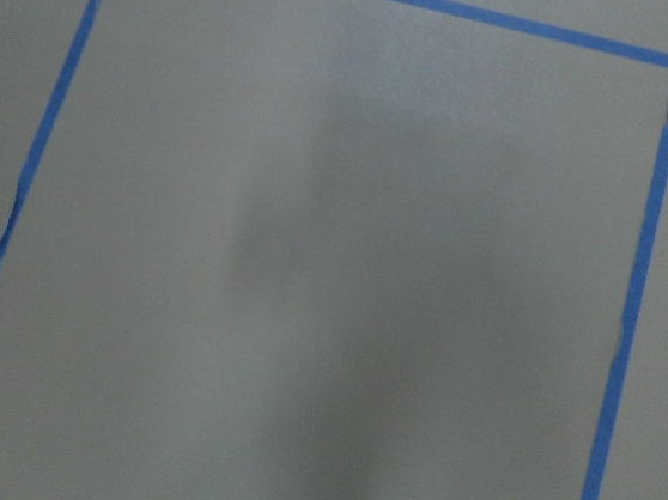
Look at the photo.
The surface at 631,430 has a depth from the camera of 34.7 centimetres.
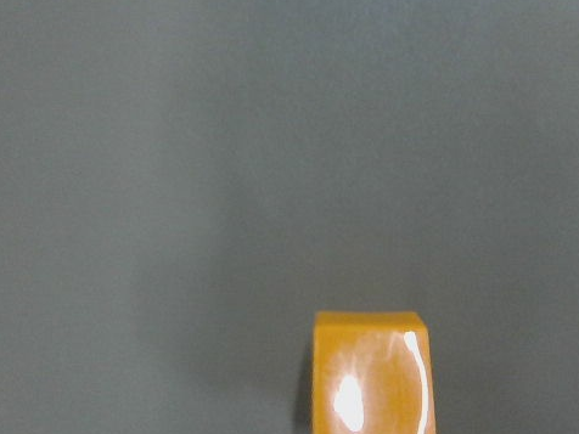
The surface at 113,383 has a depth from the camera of 19.8 centimetres.
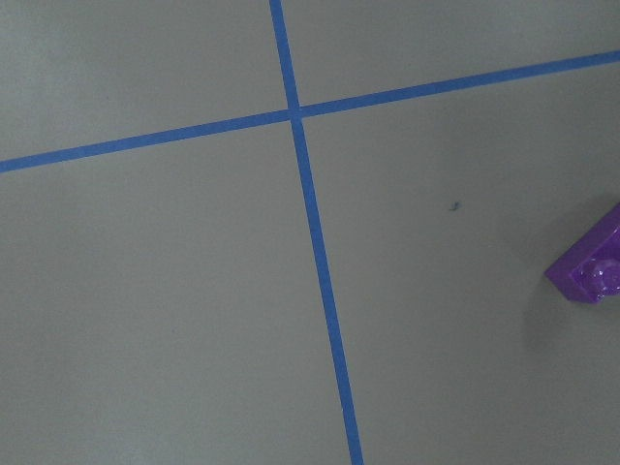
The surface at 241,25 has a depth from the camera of 39.5 centimetres.
